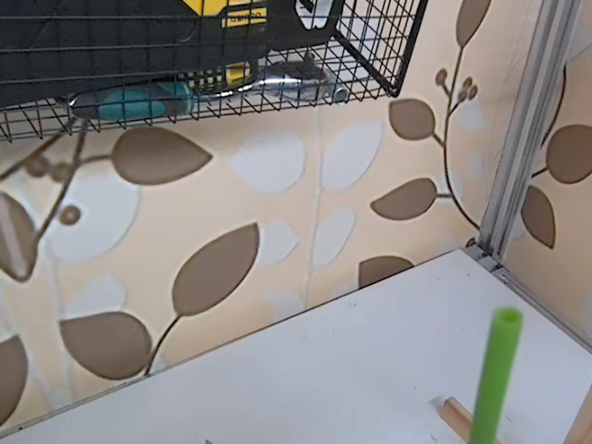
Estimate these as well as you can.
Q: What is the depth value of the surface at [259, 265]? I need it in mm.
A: Approximately 648 millimetres.
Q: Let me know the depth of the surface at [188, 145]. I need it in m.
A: Approximately 0.544 metres.
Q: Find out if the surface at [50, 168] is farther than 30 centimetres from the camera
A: Yes.
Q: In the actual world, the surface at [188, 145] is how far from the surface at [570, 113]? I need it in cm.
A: Approximately 48.4 centimetres.
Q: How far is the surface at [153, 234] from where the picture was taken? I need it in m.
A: Approximately 0.565 metres.
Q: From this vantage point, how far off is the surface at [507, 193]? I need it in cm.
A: Approximately 80.1 centimetres.
